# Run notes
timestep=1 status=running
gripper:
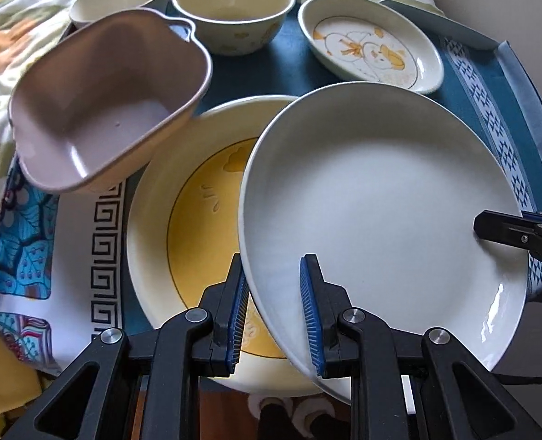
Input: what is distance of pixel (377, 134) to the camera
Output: about 14.8 cm
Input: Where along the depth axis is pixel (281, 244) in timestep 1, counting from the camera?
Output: about 12.2 cm
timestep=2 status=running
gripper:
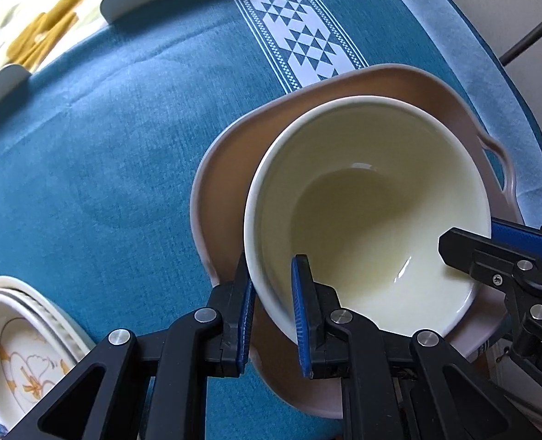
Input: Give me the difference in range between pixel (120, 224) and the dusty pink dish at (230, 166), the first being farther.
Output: about 6.5 cm
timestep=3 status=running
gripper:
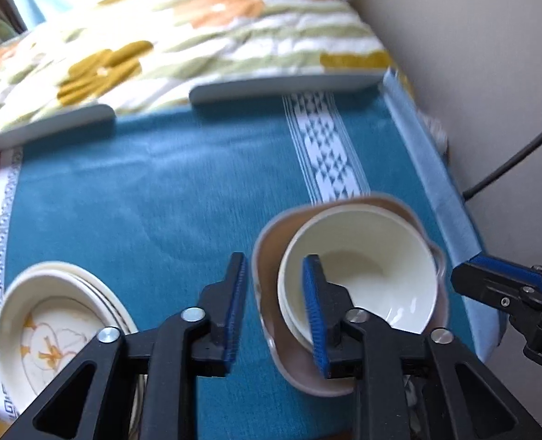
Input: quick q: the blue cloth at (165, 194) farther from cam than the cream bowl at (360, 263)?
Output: yes
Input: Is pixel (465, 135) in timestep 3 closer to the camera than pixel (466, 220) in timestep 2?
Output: no
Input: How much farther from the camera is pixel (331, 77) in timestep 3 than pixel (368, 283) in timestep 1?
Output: 19.7 cm
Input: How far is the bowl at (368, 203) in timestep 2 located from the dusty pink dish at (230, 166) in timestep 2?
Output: about 6.7 cm
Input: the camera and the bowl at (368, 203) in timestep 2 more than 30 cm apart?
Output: no
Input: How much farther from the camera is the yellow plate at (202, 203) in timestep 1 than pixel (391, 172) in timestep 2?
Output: 6.8 cm
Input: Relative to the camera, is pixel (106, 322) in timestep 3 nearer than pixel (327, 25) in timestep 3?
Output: yes
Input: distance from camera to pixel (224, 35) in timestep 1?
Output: about 18.9 cm
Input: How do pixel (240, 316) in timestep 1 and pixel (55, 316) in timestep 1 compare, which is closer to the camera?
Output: pixel (240, 316) in timestep 1
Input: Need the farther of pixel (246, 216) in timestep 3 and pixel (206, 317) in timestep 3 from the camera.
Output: pixel (246, 216) in timestep 3
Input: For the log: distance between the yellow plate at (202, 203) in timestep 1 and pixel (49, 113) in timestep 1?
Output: about 16.2 cm
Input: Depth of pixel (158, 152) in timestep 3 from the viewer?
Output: about 29.2 cm
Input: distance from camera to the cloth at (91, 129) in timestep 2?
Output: about 17.2 cm
